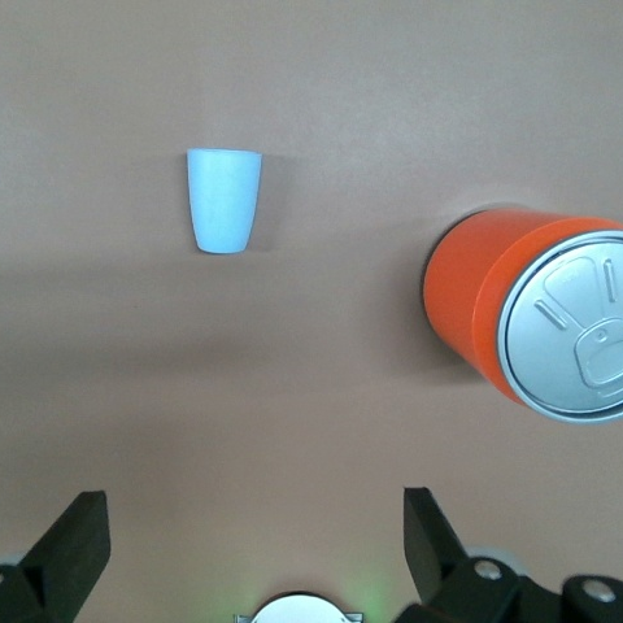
<question>When shrinking the frame from the right edge only, which survives the crop longest, the orange can seen at column 570, row 310 or the cup seen at column 225, row 175?
1) the cup
2) the orange can</question>
<answer>1</answer>
<question>Which is nearer the right edge of the frame, the cup seen at column 225, row 175 or the orange can seen at column 570, row 310?
1) the cup
2) the orange can</question>
<answer>2</answer>
